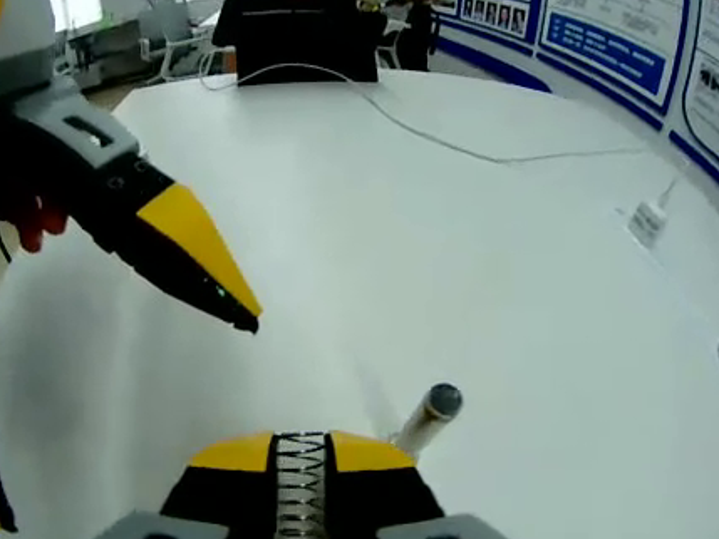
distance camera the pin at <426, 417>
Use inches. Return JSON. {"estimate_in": 4}
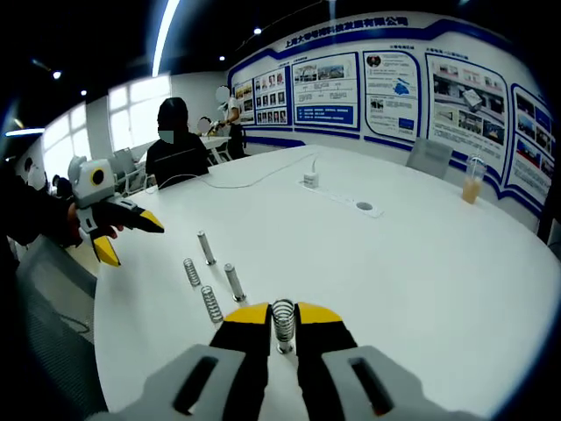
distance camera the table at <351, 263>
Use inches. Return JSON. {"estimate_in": 10}
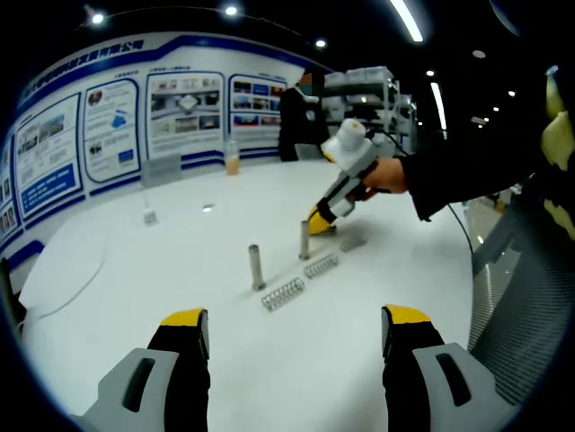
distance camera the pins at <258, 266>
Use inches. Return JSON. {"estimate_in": 8}
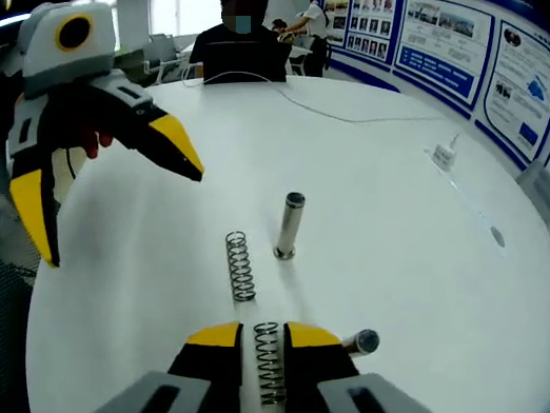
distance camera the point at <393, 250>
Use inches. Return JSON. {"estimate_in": 7}
